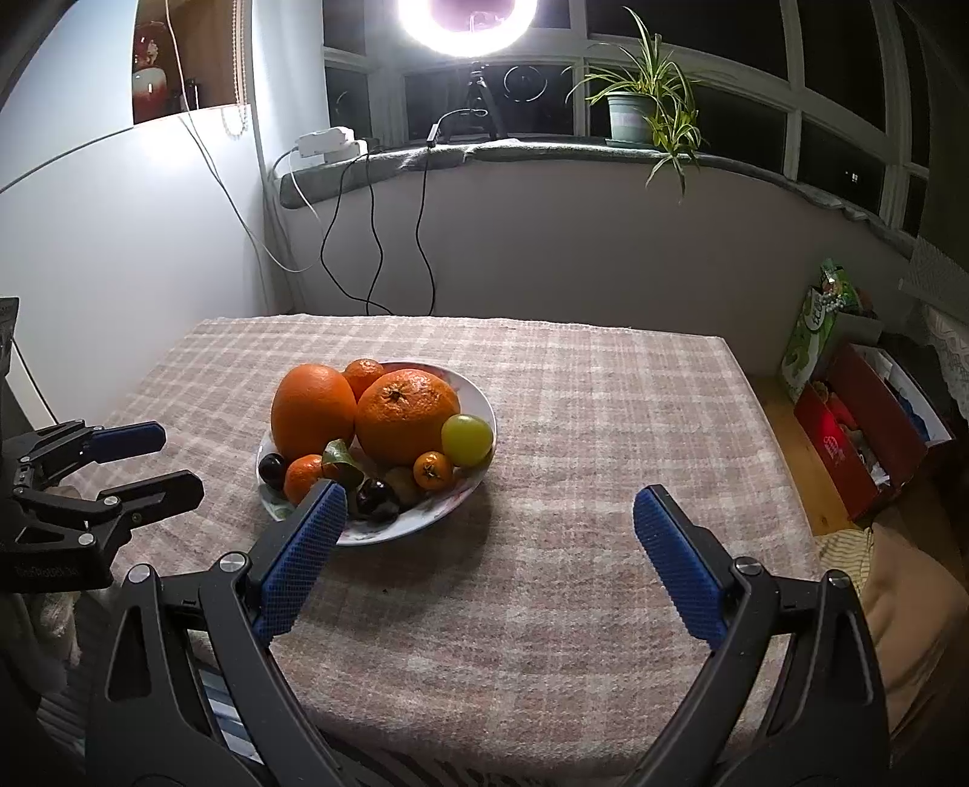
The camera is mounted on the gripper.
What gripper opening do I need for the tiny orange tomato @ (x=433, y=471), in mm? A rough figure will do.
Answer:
25 millimeters.
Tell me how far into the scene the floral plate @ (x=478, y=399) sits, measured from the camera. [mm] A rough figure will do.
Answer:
279 millimeters.
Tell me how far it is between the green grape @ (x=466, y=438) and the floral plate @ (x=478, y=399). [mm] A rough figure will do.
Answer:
62 millimeters.
